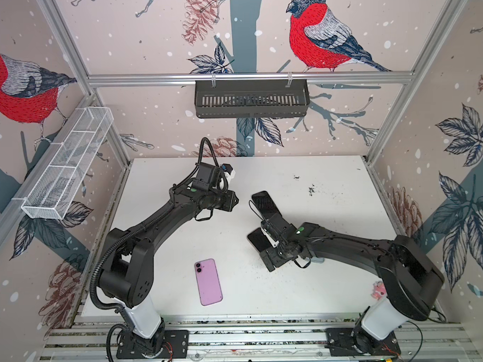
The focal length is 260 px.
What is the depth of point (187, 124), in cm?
112.8
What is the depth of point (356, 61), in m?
0.928
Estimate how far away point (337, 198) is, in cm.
109.0
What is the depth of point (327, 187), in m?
1.129
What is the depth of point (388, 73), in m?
0.943
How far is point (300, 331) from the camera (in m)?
0.782
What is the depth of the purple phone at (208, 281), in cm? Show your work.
Edge pixels: (203, 258), (212, 304)
Real size ≈ 15.2 cm
Size in pixels = √((212 - 203)² + (304 - 258)²) = 47 px
Distance = focal length · real size / size in pixels = 260 · 15.2 / 47 = 84.1 cm
